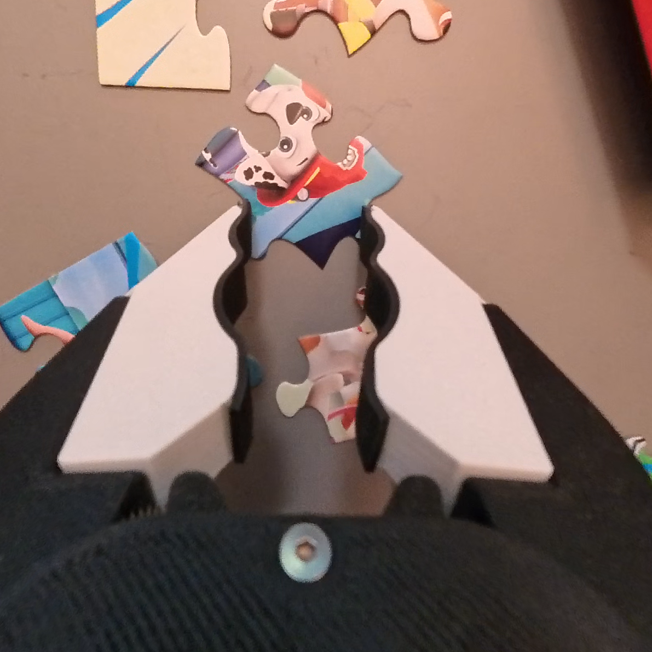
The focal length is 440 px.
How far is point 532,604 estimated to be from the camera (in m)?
0.053

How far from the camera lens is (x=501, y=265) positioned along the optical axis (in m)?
0.160

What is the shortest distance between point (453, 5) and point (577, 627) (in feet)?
0.520

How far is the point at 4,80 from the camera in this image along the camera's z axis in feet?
0.430

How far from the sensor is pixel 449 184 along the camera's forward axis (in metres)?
0.150

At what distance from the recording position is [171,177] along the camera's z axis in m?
0.144

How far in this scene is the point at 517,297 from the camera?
0.164m

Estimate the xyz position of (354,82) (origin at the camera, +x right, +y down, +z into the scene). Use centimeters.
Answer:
(1.0, -8.3, 13.7)

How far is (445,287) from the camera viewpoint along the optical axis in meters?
0.098

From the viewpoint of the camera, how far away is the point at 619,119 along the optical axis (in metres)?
0.145

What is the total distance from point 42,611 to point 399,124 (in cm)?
14.6

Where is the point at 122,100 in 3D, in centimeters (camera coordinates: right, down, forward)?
(-6.9, -7.7, 13.5)

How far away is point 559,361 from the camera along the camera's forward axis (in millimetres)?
173

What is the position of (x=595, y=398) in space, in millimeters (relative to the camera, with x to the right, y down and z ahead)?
(101, 24, 178)
